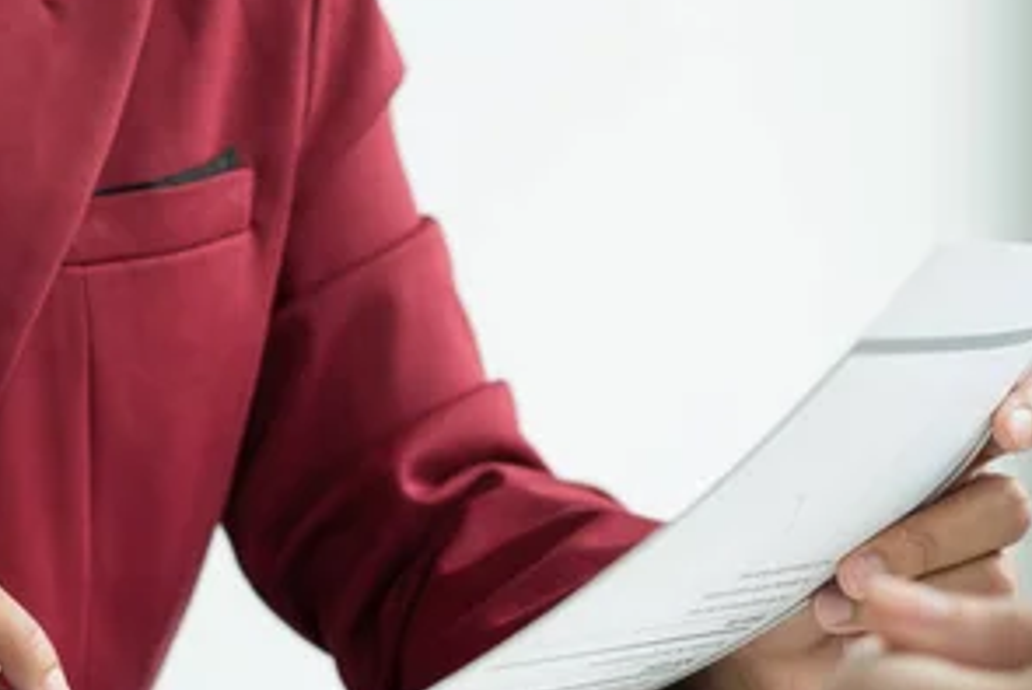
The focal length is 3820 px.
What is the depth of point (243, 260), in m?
1.141
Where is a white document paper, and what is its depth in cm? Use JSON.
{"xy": [704, 548], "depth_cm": 73.6}
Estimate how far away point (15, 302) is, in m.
1.070
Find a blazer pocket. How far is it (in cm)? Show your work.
Location: (166, 215)
Edge pixels: (68, 246), (253, 187)
Size in the image = √((253 − 68)² + (246 − 187)²) = 194 px
True size ≈ 5.7 cm
Depth = focal length × true size / size in the image = 3820 × 5.7 / 194 = 112.2 cm
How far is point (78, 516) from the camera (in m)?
1.125
